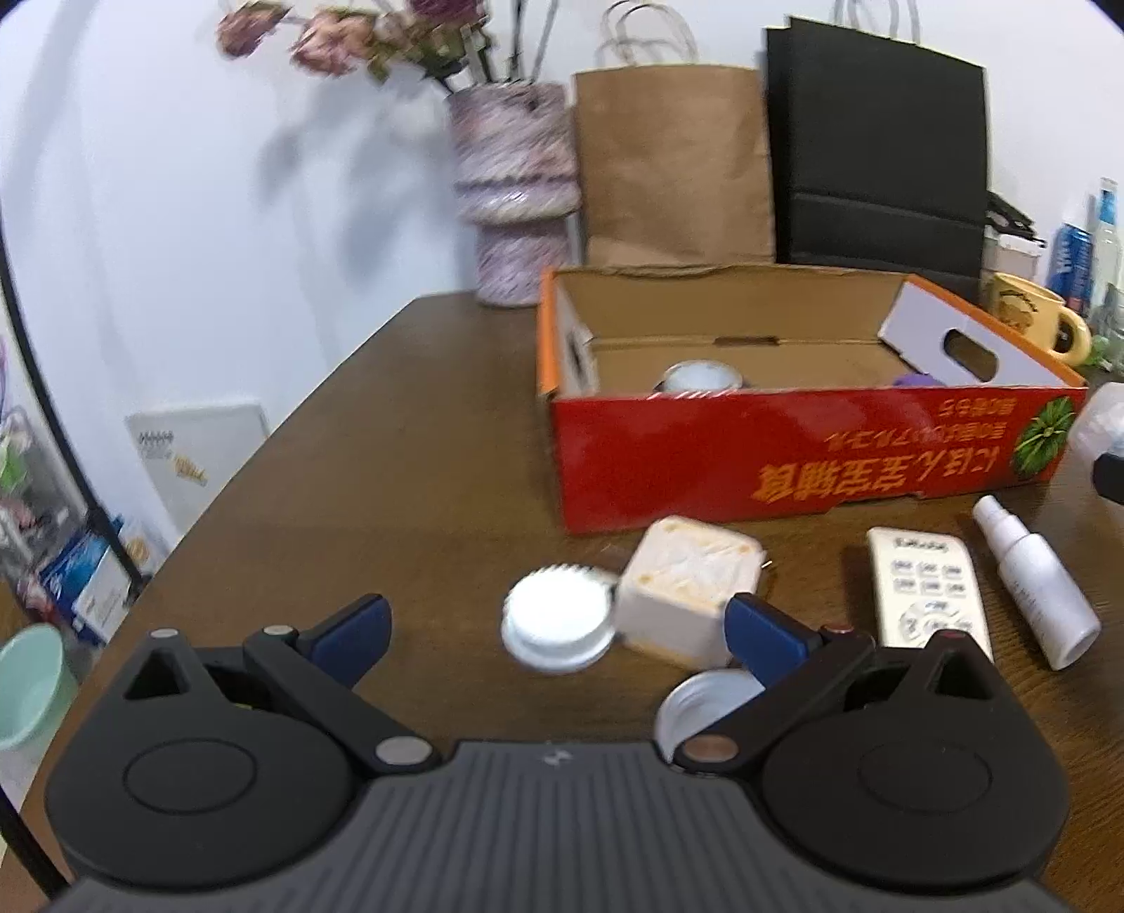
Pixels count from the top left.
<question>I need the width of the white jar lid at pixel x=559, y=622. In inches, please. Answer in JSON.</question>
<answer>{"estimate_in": 1.6}</answer>
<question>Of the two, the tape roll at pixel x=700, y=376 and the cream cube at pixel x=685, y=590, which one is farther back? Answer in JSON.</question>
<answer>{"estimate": "tape roll"}</answer>
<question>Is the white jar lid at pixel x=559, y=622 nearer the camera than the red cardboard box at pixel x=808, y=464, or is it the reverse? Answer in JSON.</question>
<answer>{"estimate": "white jar lid"}</answer>
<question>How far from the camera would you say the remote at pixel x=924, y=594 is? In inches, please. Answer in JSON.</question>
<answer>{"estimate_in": 6.3}</answer>
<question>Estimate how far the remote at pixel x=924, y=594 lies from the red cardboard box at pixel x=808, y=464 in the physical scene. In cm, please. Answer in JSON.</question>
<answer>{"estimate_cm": 8.0}</answer>
